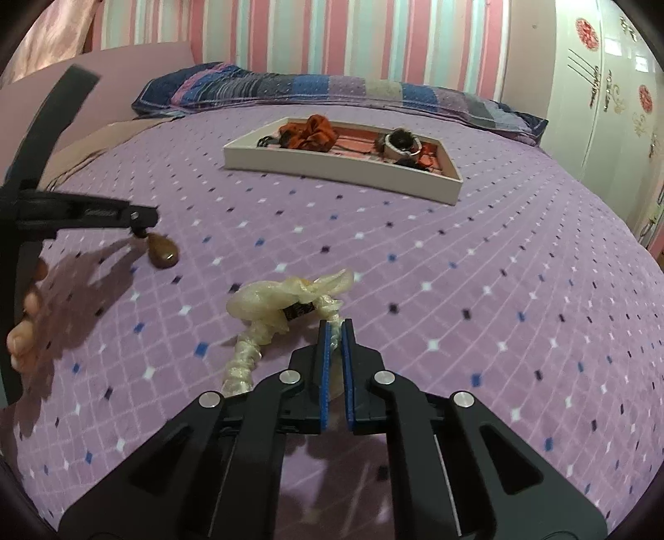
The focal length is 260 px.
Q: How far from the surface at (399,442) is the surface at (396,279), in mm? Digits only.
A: 141
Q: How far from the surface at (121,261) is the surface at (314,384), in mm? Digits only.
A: 221
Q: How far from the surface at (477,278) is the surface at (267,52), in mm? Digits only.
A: 1917
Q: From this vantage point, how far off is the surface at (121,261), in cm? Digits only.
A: 18.0
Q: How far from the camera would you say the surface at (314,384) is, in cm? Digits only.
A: 7.6
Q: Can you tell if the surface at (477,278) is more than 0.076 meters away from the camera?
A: Yes
